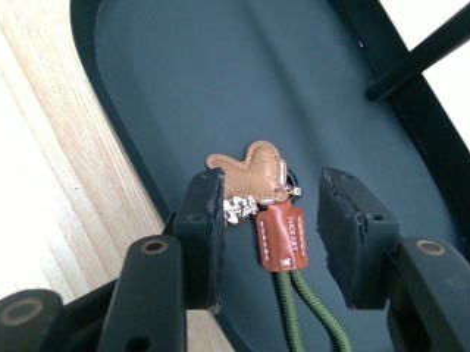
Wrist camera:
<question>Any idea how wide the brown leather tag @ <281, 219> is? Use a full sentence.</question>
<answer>In reality, the brown leather tag @ <281, 219> is 25 mm wide.</answer>
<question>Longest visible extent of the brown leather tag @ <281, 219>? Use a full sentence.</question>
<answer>The real-world length of the brown leather tag @ <281, 219> comes to approximately 36 mm.</answer>
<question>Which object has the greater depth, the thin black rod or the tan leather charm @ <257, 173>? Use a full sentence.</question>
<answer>Of the thin black rod and the tan leather charm @ <257, 173>, the one farther from the camera is the tan leather charm.</answer>
